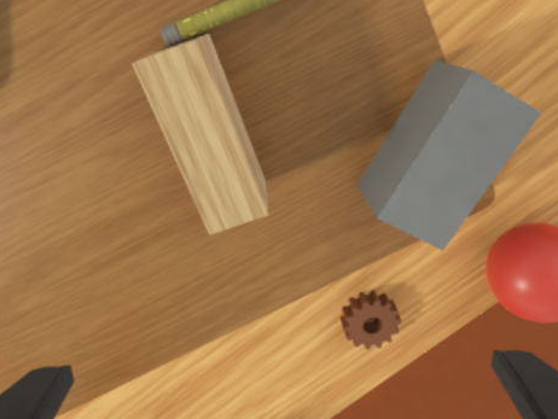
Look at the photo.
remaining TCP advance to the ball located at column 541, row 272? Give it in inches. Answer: That'd be 6.7 in.
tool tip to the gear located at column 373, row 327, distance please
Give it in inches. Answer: Around 10.9 in to the gear located at column 373, row 327.
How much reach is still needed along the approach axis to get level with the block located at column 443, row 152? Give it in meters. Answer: Close to 0.167 m.
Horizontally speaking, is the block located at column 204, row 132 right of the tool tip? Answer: no
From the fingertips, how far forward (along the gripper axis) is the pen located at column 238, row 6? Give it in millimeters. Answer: I'd say 207 mm.
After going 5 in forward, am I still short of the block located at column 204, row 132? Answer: yes
